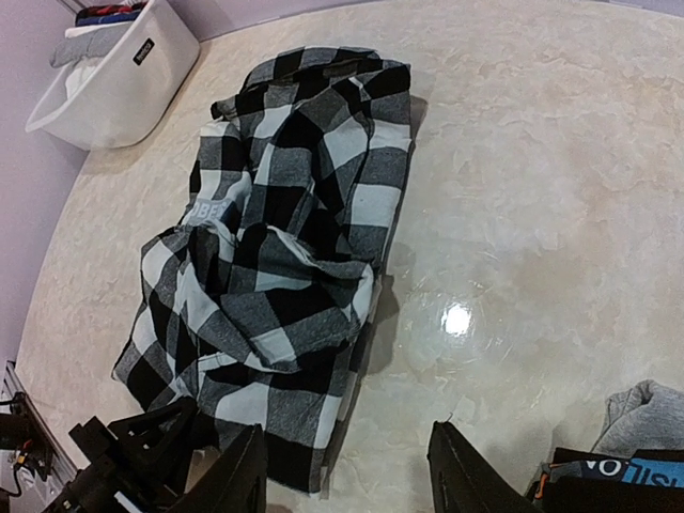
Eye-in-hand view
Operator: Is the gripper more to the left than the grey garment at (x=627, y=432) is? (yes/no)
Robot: Yes.
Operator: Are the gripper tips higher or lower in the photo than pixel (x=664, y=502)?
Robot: Higher.
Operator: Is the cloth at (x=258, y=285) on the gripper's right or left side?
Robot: left
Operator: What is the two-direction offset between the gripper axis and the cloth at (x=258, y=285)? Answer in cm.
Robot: 6.1 left and 3.8 down
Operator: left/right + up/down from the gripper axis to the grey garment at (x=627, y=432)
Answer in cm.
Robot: 15.9 right and 6.4 down
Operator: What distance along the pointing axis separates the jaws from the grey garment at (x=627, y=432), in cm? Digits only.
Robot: 2.6
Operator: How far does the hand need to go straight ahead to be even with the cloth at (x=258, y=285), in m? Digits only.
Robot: 0.157
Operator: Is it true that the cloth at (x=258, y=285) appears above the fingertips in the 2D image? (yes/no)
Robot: Yes.
